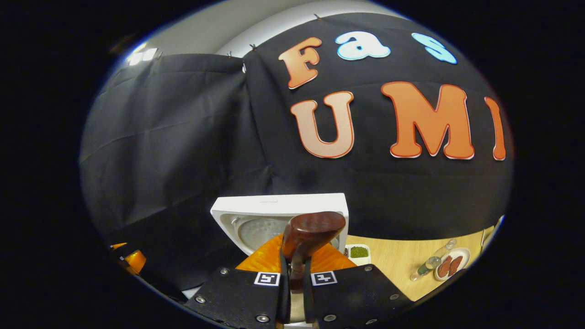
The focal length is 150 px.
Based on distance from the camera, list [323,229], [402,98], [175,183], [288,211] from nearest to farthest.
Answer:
[323,229]
[288,211]
[402,98]
[175,183]

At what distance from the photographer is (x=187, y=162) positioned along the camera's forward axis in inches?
24.58

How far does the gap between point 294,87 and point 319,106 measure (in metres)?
0.184

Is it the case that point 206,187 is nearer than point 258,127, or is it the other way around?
point 206,187

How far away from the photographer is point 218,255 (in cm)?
74.0

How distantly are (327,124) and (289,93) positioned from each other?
0.932 ft

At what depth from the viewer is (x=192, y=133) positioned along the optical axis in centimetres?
62.9

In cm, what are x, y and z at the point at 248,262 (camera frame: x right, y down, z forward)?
(-3.1, 7.5, 8.0)

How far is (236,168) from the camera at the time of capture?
837 millimetres

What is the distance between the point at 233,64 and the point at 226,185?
0.993 m

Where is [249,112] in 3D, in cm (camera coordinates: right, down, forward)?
(-29.1, -42.0, 88.8)

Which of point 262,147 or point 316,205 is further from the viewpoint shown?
point 262,147

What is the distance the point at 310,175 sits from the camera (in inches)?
28.88

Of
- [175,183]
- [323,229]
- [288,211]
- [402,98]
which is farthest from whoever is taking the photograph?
[175,183]

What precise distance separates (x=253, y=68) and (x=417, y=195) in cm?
121.7

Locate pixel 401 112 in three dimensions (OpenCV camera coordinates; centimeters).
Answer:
(37.6, -22.1, 37.3)

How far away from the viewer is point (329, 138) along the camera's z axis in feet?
1.966

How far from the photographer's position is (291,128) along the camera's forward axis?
72.1 cm

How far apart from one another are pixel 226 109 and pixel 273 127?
335 mm

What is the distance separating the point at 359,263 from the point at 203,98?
1.183 meters

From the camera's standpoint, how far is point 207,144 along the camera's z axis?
27.47 inches

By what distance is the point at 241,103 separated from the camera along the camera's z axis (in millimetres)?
841

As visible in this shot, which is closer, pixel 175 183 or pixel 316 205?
pixel 316 205
